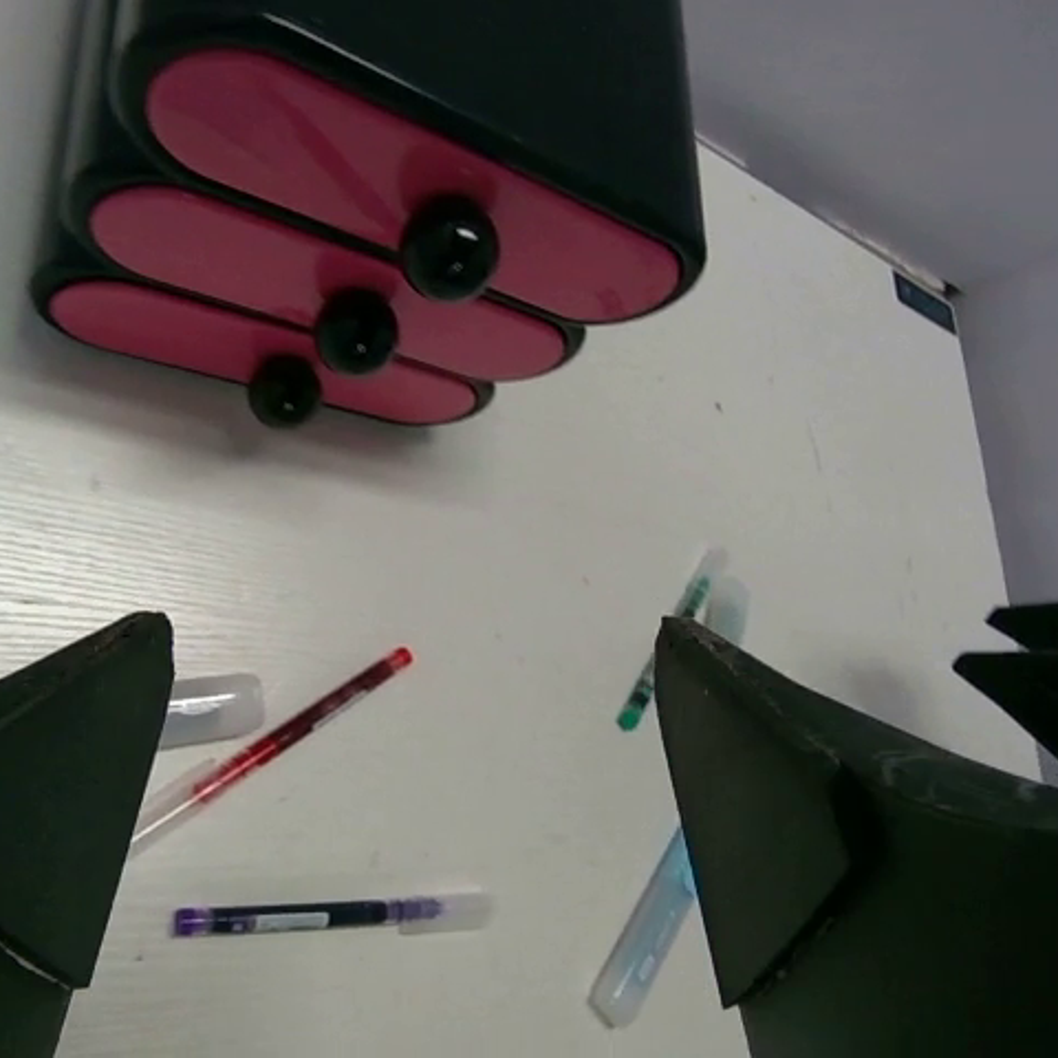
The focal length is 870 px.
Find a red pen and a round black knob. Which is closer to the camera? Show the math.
Red pen: at (208, 781), depth ≈ 33.1 cm
Round black knob: at (448, 252), depth ≈ 25.2 cm
Comparison: 25.2 < 33.1
Closer: round black knob
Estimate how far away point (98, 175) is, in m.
0.252
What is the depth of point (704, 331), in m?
0.591
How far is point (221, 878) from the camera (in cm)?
32.7
